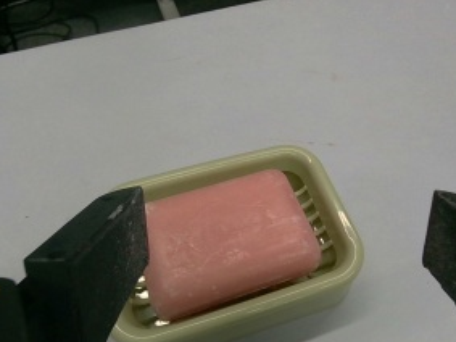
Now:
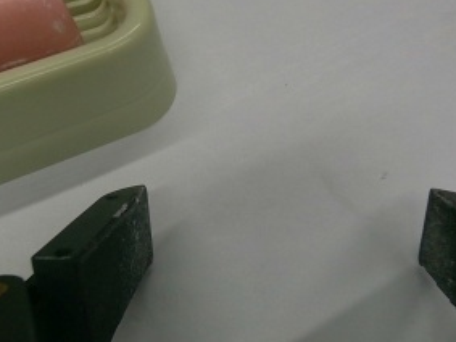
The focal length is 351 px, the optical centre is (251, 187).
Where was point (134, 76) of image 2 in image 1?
[345, 286]
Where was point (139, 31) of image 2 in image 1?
[358, 265]
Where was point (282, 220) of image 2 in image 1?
out of view
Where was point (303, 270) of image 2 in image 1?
out of view
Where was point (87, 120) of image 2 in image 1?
[309, 307]
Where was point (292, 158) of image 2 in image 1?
out of view
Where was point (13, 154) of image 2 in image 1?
[263, 324]
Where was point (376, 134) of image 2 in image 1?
out of view
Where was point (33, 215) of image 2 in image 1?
out of view
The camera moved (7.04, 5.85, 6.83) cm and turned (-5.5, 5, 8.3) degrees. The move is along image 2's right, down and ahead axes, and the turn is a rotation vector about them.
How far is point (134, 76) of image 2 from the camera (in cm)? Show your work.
Match in image 1: (345, 286)
Lens distortion: small
Corrected for the turn = (345, 286) rotated by (5.5, -5, -8.3) degrees = (322, 237)
Disparity in x = 322 - 134 = 188 px
Pixels from centre = 322 - 251 = 71 px
Depth = (focal length * move right - pixels from centre * move ahead) / disparity = (351 * 7.04 - 71 * 6.83) / 188 = (2471.04 - 484.93) / 188 = 1986.11 / 188 = 10.6 cm
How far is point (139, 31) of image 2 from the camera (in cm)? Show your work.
Match in image 1: (358, 265)
Lens distortion: small
Corrected for the turn = (358, 265) rotated by (5.5, -5, -8.3) degrees = (331, 216)
Disparity in x = 331 - 139 = 192 px
Pixels from centre = 331 - 251 = 80 px
Depth = (focal length * move right - pixels from centre * move ahead) / disparity = (351 * 7.04 - 80 * 6.83) / 192 = (2471.04 - 546.4) / 192 = 1924.64 / 192 = 10.0 cm
